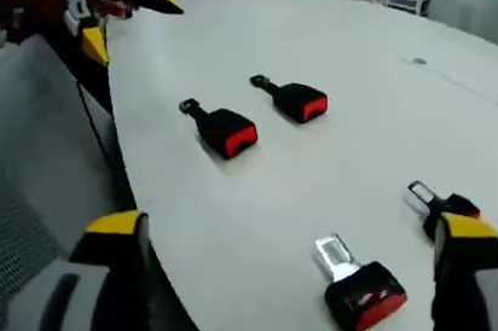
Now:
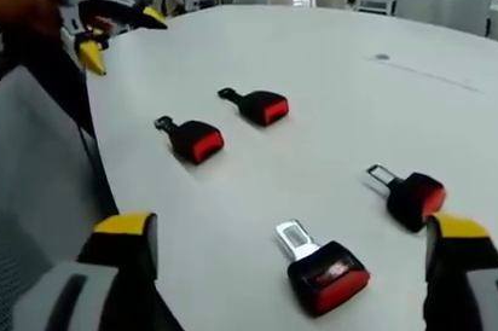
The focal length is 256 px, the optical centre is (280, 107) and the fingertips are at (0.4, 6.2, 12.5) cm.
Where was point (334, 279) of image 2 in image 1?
[374, 302]
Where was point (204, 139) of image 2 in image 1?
[238, 133]
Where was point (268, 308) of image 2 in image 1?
[304, 328]
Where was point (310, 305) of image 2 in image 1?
[346, 324]
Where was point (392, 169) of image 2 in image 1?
[431, 187]
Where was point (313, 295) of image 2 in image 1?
[351, 316]
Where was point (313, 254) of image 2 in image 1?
[354, 274]
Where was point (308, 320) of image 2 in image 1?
out of view
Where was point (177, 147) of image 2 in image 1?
[205, 137]
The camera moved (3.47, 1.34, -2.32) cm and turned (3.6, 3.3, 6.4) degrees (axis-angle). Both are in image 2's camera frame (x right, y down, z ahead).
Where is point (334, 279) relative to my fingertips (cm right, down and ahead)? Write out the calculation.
In image 1: (374, 302)
Lens distortion: too large to triangulate
Estimated depth ≈ 14.4 cm
Right of the camera ≈ 3.7 cm
Down from the camera ≈ 11.9 cm
Offset = (right, down, depth) - fingertips = (3.7, 11.9, 14.4) - (0.4, 6.2, 12.5) = (3.3, 5.7, 1.9) cm
Between the fingers? no
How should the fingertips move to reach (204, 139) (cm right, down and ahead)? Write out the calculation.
In image 1: (238, 133)
Lens distortion: too large to triangulate
Estimated depth ≈ 30.2 cm
Right of the camera ≈ -9.2 cm
Down from the camera ≈ 4.0 cm
Offset = (right, down, depth) - fingertips = (-9.2, 4.0, 30.2) - (0.4, 6.2, 12.5) = (-9.6, -2.2, 17.7) cm
Between the fingers? no
